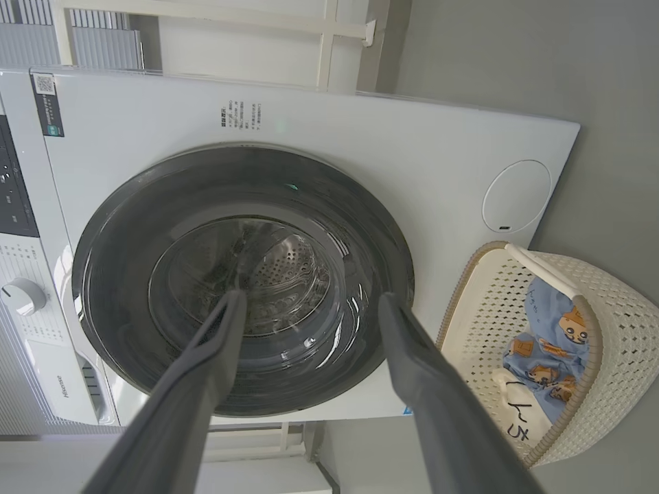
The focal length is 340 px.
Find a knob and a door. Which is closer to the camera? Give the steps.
Knob: pixel (22, 296), depth ≈ 44.9 cm
Door: pixel (123, 226), depth ≈ 38.7 cm
Compare the depths: 38.7 < 44.9
Answer: door
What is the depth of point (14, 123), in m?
0.360
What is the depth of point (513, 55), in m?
0.581
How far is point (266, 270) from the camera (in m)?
0.557
